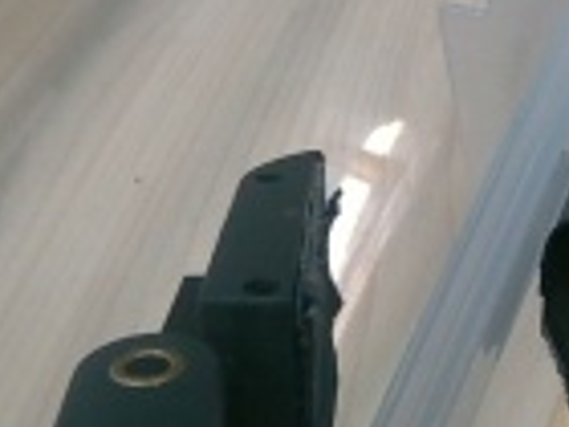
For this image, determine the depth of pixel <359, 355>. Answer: Around 18.4 centimetres.
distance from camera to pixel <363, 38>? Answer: Roughly 23.3 centimetres from the viewpoint.
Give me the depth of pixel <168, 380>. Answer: Pixel <168, 380> sits about 7.5 centimetres away.
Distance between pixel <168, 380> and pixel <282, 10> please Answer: The distance is about 18.5 centimetres.
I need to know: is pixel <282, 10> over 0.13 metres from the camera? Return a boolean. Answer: true
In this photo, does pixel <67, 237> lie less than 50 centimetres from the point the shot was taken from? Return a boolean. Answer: true
